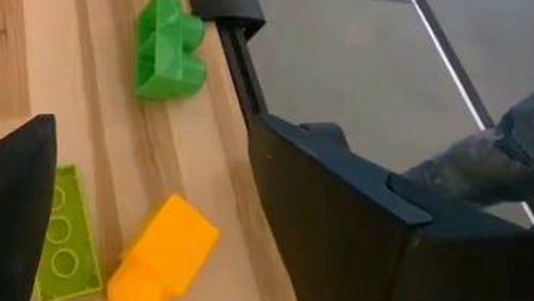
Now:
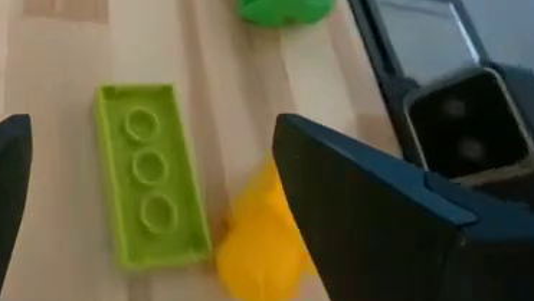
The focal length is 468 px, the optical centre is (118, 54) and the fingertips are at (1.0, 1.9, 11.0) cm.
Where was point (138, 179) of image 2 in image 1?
[49, 240]
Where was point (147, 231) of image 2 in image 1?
[56, 276]
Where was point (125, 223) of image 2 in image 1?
[40, 272]
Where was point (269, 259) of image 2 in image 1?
[141, 292]
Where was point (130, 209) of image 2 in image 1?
[44, 262]
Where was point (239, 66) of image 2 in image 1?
[133, 136]
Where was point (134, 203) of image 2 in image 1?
[47, 257]
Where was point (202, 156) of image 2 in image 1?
[101, 213]
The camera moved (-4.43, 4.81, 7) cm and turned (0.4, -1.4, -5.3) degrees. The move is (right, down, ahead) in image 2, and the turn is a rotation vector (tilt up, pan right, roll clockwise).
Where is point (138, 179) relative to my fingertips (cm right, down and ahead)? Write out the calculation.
Match in image 1: (49, 240)
Lens distortion: small
Without the rotation = (49, 240) rotated by (-0.4, 1.4, 5.3) degrees = (43, 236)
Parallax in x = 43 - 138 = -95 px
Pixels from centre = 43 - 118 = -75 px
Depth = (focal length × move right - pixels from centre × move ahead) / parallax = (468 × (-4.43) - (-75) × 7) / (-95) = (-2073.24 - (-525)) / (-95) = -1548.24 / (-95) = 16.3 cm
Right of the camera = (x - centre x) × depth / focal length = (138 - 118) × 16.3 / 468 = 0.7 cm
Down from the camera = (y - centre y) × depth / focal length = (179 - 54) × 16.3 / 468 = 4.4 cm
From the fingertips = (right, down, depth) - fingertips = (0.7, 4.4, 16.3) - (1.0, 1.9, 11.0) = (-0.3, 2.5, 5.3) cm
Between the fingers? no
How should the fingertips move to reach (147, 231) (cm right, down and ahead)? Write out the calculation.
Match in image 1: (56, 276)
Lens distortion: small
Without the rotation = (56, 276) rotated by (-0.4, 1.4, 5.3) degrees = (47, 273)
Parallax in x = 47 - 147 = -100 px
Pixels from centre = 47 - 118 = -71 px
Depth = (focal length × move right - pixels from centre × move ahead) / parallax = (468 × (-4.43) - (-71) × 7) / (-100) = (-2073.24 - (-497)) / (-100) = -1576.24 / (-100) = 15.8 cm
Right of the camera = (x - centre x) × depth / focal length = (147 - 118) × 15.8 / 468 = 1.0 cm
Down from the camera = (y - centre y) × depth / focal length = (231 - 54) × 15.8 / 468 = 6.0 cm
From the fingertips = (right, down, depth) - fingertips = (1.0, 6.0, 15.8) - (1.0, 1.9, 11.0) = (0.0, 4.1, 4.8) cm
Between the fingers? no
